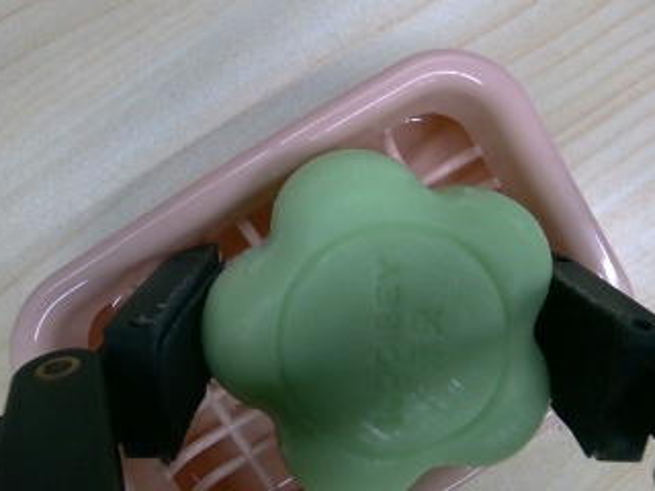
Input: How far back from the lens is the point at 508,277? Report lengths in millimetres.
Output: 69 millimetres.
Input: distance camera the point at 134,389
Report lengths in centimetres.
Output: It's roughly 6.6 centimetres from the lens.
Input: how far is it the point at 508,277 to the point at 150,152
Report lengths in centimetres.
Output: ~9.5 centimetres
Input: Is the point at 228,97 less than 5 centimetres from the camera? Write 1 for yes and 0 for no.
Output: 0
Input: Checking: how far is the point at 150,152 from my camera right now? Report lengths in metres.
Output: It's 0.118 metres away.
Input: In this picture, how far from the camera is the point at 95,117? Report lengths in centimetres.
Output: It's roughly 11.7 centimetres from the lens.
